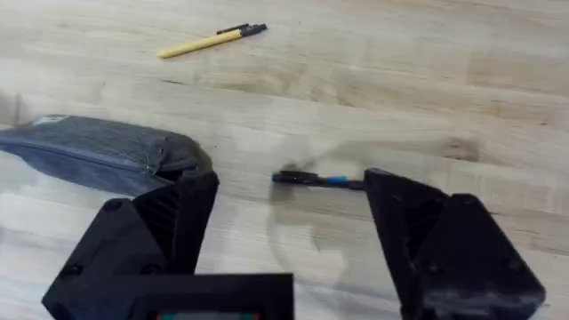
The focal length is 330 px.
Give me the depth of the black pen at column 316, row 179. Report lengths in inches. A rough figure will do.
Around 16 inches.
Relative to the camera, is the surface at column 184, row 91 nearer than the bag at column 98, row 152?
No.
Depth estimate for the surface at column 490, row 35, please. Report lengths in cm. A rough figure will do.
39 centimeters, roughly.
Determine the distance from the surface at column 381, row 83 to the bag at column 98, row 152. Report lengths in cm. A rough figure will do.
About 33 centimeters.
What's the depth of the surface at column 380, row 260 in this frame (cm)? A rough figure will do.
39 centimeters from the camera.
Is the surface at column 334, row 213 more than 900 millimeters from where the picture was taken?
No.
